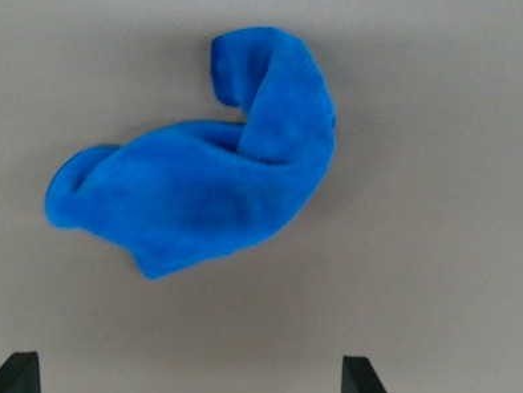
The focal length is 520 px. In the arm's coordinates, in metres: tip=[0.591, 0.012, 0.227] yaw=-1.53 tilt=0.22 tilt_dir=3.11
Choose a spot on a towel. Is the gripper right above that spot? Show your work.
Towel: at (194, 191)
Where the gripper would land: (214, 174)
Gap right in the image: about -0.014 m
Gap up in the image: about -0.012 m
Image right, in the arm's axes = (cos(yaw), sin(yaw)) = (cos(-1.53), sin(-1.53)) = (0.041, -0.999)
Image up, in the arm's axes = (-sin(yaw), cos(yaw)) = (0.999, 0.041)
Move = gap right * image right + gap up * image up = -0.014 * (0.041, -0.999) + (-0.012) * (0.999, 0.041) = (-0.013, 0.013) m
New position = tip + move = (0.591, 0.012) + (-0.013, 0.013) = (0.578, 0.025) m
Length of the move = sqrt((-0.013)^2 + 0.013^2) = 0.018 m
Lined up (within 0.02 m)? 0.018 < 0.02, so yes
